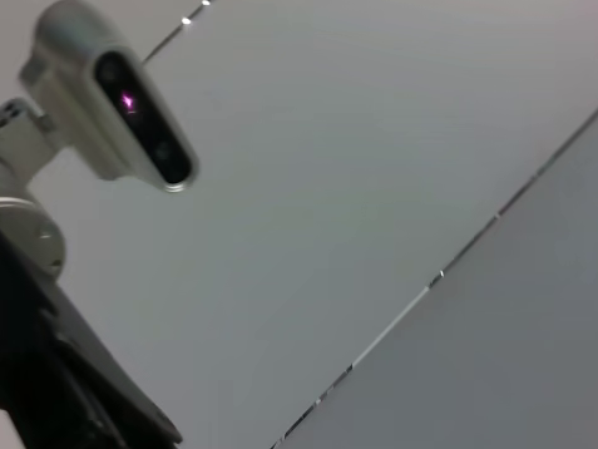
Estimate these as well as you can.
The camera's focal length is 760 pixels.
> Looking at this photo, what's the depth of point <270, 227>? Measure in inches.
31.8 in
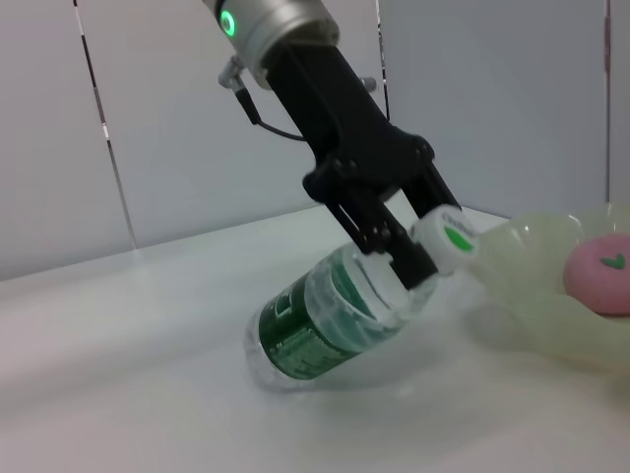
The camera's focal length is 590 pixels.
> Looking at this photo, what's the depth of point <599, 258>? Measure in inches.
17.3 in
